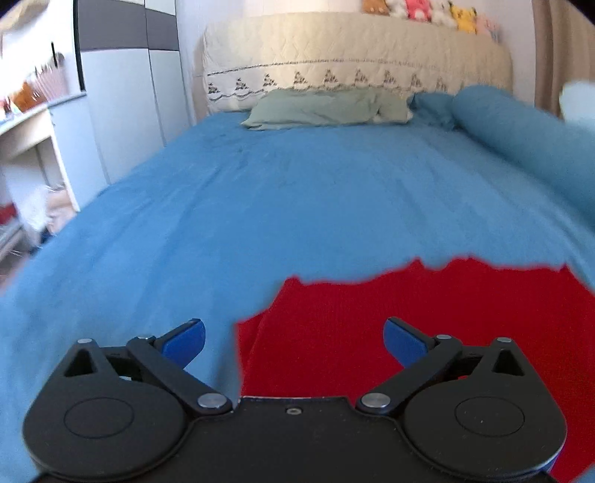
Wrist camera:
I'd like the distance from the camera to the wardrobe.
77.5cm.
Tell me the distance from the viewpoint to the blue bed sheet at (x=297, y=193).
47.2cm.
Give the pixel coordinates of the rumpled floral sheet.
I can't see the rumpled floral sheet here.
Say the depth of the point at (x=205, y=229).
39.6cm.
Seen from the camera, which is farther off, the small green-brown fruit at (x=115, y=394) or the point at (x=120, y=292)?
I'd need a view that shows the small green-brown fruit, and this one doesn't.
